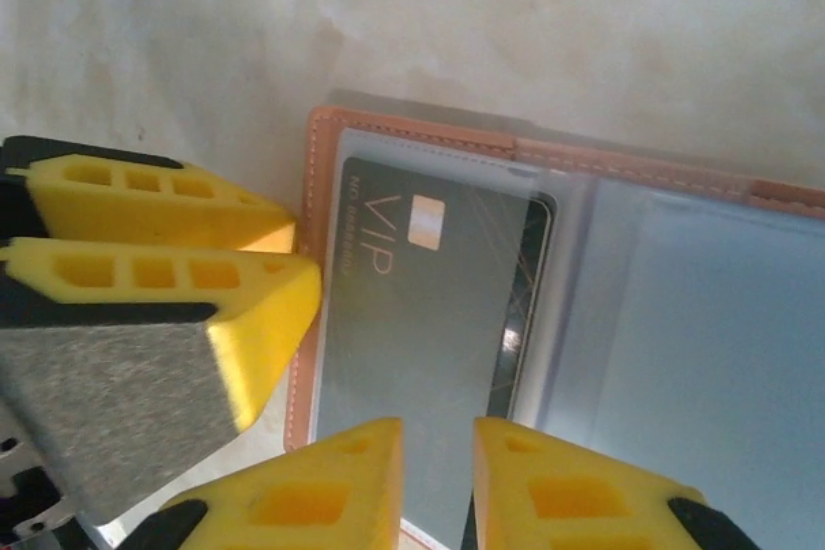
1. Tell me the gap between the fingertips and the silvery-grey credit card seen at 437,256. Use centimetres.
4.2 centimetres
